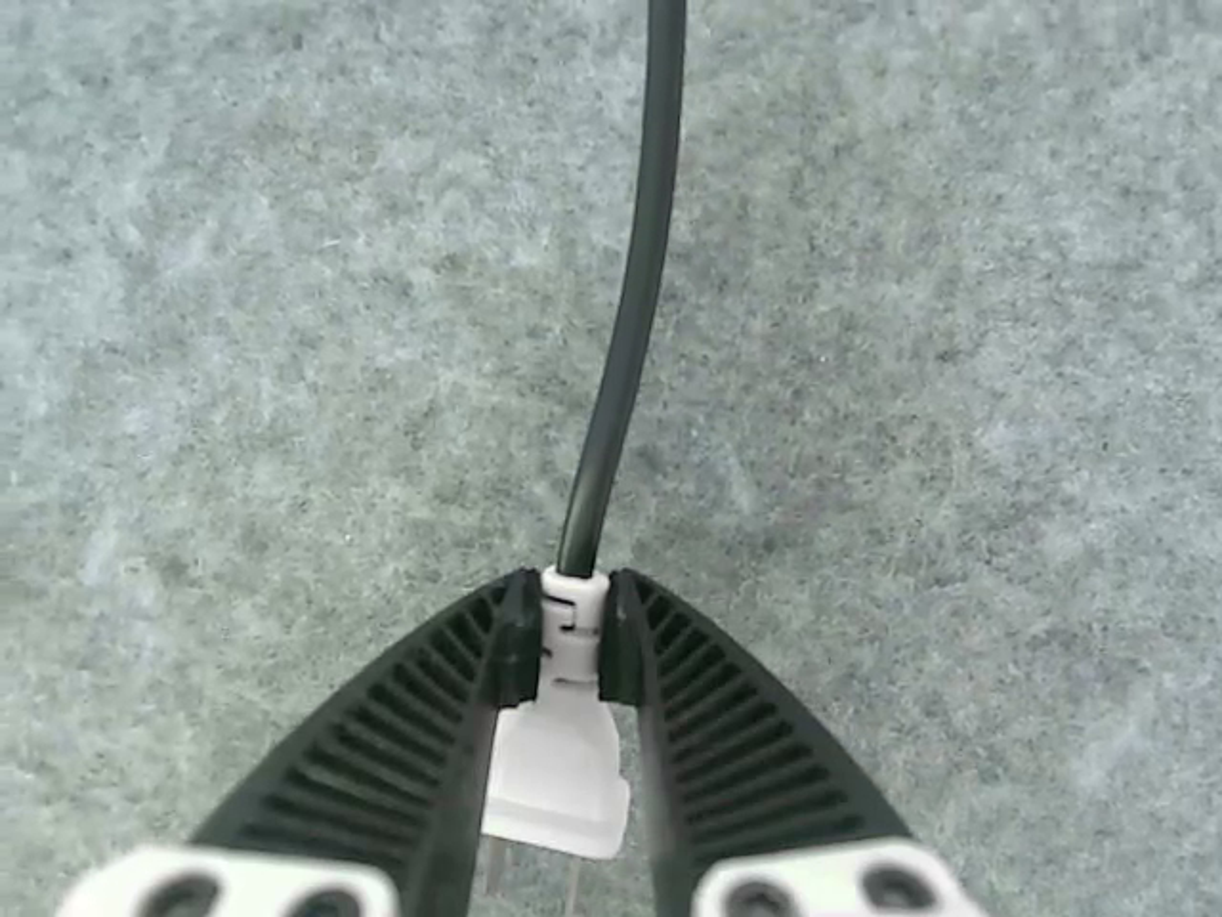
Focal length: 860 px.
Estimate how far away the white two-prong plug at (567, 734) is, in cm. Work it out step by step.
True size ≈ 4.2 cm
Opposite edges: (551, 848), (589, 580)
Size in the image = √((589 - 551)² + (848 - 580)²) = 271 px
Distance = focal length × true size / size in the image = 860 × 4.2 / 271 = 13.3 cm
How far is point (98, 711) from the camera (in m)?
0.165
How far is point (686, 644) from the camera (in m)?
0.116
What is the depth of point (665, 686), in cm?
10.8
